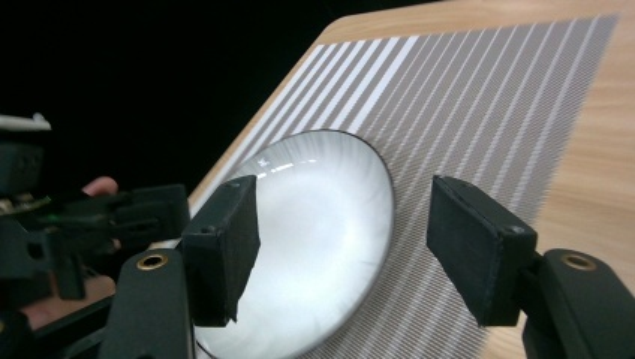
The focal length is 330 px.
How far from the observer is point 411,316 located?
18.0cm

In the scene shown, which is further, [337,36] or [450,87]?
[337,36]

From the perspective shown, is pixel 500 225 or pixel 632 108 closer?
pixel 500 225

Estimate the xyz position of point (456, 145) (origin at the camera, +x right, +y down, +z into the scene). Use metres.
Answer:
(0.098, -0.024, 0.229)

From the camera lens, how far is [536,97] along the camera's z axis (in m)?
0.218

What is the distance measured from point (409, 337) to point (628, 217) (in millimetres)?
122

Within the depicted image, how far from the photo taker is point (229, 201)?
83mm

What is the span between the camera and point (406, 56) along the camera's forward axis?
0.318 meters

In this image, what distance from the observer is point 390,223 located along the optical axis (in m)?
0.197

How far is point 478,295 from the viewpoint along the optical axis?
77 millimetres

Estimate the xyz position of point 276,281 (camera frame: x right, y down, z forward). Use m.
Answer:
(-0.030, 0.075, 0.238)

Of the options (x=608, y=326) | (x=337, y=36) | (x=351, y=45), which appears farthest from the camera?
(x=337, y=36)

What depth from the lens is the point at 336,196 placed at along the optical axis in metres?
0.250

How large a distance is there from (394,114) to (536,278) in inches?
8.88

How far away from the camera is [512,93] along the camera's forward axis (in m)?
0.230

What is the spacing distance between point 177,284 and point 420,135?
224mm

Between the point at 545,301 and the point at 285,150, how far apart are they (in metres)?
0.240

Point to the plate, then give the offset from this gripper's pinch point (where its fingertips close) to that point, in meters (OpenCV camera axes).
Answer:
[330,225], offset (0.001, 0.027, 0.128)
